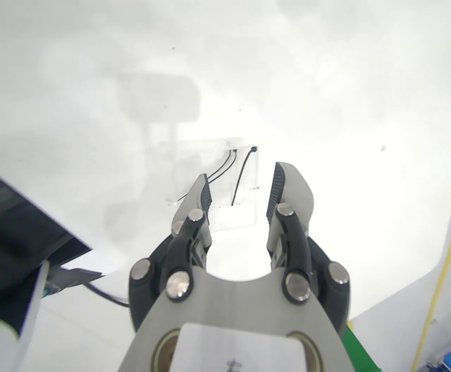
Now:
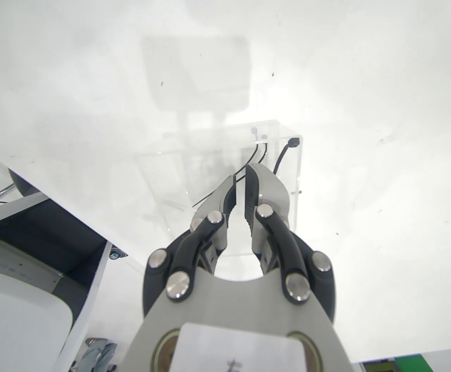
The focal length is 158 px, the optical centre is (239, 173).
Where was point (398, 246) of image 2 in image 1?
[320, 226]
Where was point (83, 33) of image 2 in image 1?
[112, 65]
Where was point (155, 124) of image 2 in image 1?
[156, 132]
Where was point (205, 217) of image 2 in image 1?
moved
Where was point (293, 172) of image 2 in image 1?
[253, 172]
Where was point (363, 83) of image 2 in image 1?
[290, 120]
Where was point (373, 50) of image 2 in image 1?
[293, 104]
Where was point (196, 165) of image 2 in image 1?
[184, 164]
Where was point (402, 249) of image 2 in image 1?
[323, 228]
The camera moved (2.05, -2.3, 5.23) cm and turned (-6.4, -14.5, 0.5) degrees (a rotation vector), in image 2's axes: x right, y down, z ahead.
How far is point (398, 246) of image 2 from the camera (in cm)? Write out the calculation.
In image 1: (320, 226)
Lens distortion: small
Without the rotation = (320, 226) rotated by (6.4, 14.5, -0.5) degrees = (376, 214)
Parallax in y = 214 - 246 = -32 px
Pixels from centre = 214 - 173 = 41 px
Depth = (focal length × move down - pixels from centre × move ahead) / parallax = (158 × (-2.3) - 41 × 5.23) / (-32) = (-363.4 - 214.43) / (-32) = -577.83 / (-32) = 18.1 cm
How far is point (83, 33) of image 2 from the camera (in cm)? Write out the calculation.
In image 1: (112, 65)
Lens distortion: small
Without the rotation = (112, 65) rotated by (6.4, 14.5, -0.5) degrees = (160, 58)
Parallax in x = 160 - 83 = 77 px
Pixels from centre = 160 - 239 = -79 px
Depth = (focal length × move right - pixels from centre × move ahead) / parallax = (158 × 2.05 - (-79) × 5.23) / 77 = (323.9 - (-413.17)) / 77 = 737.07 / 77 = 9.6 cm
